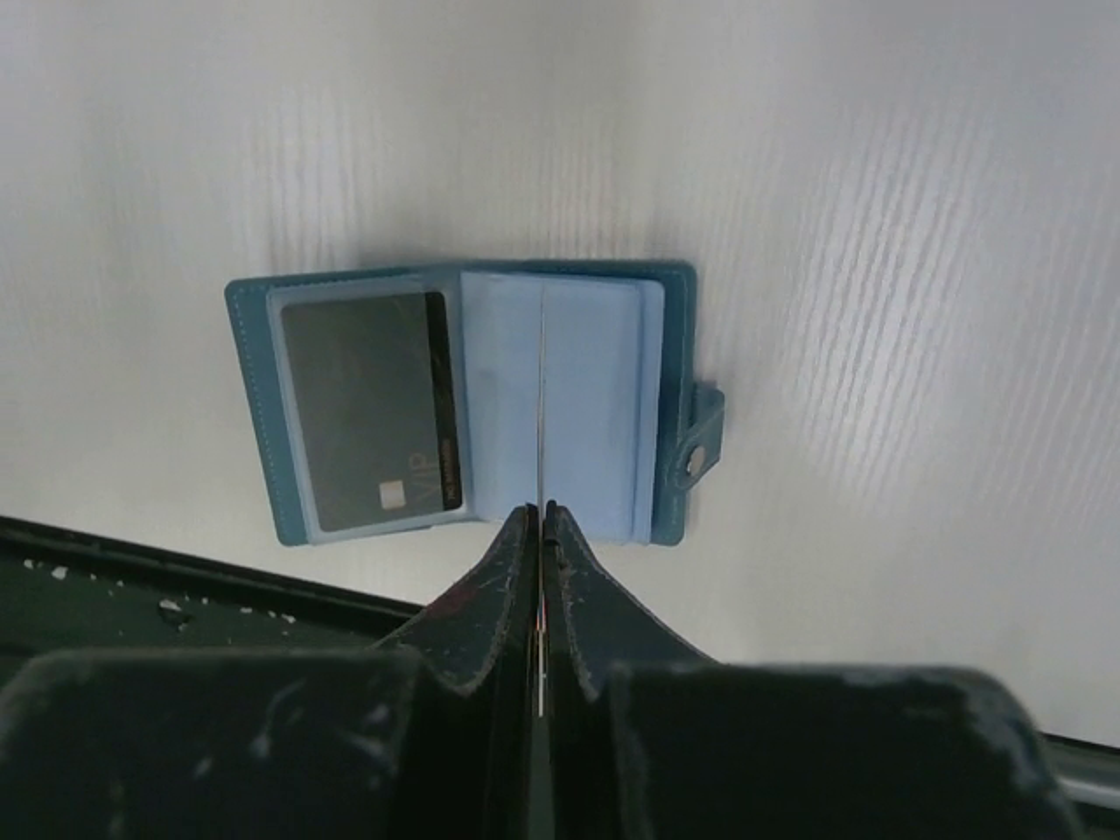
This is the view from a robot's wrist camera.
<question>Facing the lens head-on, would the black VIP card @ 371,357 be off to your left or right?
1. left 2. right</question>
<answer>2.</answer>
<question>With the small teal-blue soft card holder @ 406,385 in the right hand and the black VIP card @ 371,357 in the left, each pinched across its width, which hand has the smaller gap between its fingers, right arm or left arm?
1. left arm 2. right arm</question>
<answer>1.</answer>
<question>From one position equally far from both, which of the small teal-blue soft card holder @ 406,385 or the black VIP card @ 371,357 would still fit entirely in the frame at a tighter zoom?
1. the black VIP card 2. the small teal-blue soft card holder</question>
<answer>1.</answer>
